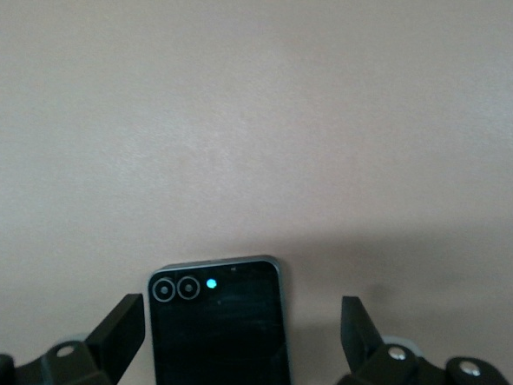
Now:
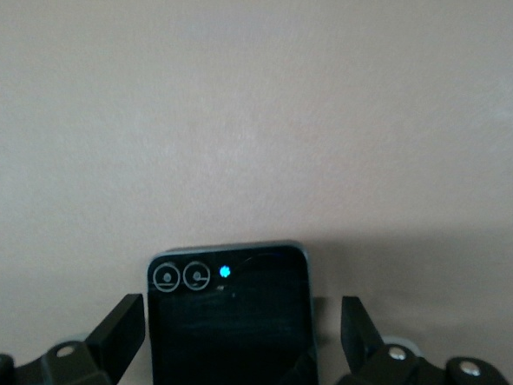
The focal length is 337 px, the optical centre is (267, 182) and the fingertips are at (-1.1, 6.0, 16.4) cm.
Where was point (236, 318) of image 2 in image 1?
[223, 321]
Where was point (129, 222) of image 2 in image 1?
[130, 243]
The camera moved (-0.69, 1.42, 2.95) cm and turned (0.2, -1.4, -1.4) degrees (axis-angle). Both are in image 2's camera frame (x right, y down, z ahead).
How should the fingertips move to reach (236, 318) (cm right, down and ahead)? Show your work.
In image 1: (223, 321)
Lens distortion: small
Corrected for the turn = (223, 321) rotated by (-0.2, 1.4, 1.4) degrees = (228, 321)
Disparity in x = 228 − 236 = -8 px, too small to triangulate
Estimated depth ≈ 14.0 cm
Right of the camera = (x − centre x) × depth ÷ focal length = (236 − 267) × 14.0 ÷ 337 = -1.3 cm
Down from the camera = (y − centre y) × depth ÷ focal length = (318 − 182) × 14.0 ÷ 337 = 5.6 cm
From the fingertips = (right, down, depth) − fingertips = (-1.3, 5.6, 14.0) − (-1.1, 6.0, 16.4) = (-0.2, -0.4, -2.4) cm
Between the fingers? yes
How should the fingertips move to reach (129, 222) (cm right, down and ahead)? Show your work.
In image 1: (130, 243)
Lens distortion: small
Corrected for the turn = (130, 243) rotated by (-0.2, 1.4, 1.4) degrees = (138, 240)
Disparity in y = 240 − 222 = 18 px
Pixels from centre = 240 − 182 = 58 px
Depth = (focal length × move down − pixels from centre × move ahead) ÷ disparity = (337 × 1.42 − 58 × 2.95) ÷ 18 = (478.54 − 171.1) ÷ 18 = 307.44 ÷ 18 = 17.1 cm
Right of the camera = (x − centre x) × depth ÷ focal length = (129 − 267) × 17.1 ÷ 337 = -7.0 cm
Down from the camera = (y − centre y) × depth ÷ focal length = (222 − 182) × 17.1 ÷ 337 = 2.0 cm
From the fingertips = (right, down, depth) − fingertips = (-7.0, 2.0, 17.1) − (-1.1, 6.0, 16.4) = (-5.9, -4.0, 0.7) cm
Between the fingers? no
